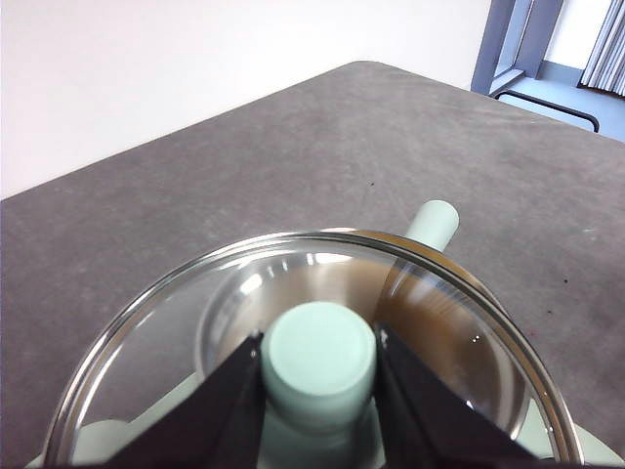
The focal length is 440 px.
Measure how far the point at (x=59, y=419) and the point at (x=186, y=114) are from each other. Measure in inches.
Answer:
Looks like 22.3in.
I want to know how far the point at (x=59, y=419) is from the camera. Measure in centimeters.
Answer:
Depth: 14.0cm.
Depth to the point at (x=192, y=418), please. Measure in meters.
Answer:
The camera is 0.078m from the point at (x=192, y=418).
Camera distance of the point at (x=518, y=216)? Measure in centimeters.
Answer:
It's roughly 52.6cm from the lens.
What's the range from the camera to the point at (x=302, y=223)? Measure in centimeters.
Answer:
Roughly 49.9cm.
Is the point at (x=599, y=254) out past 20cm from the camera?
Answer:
Yes.
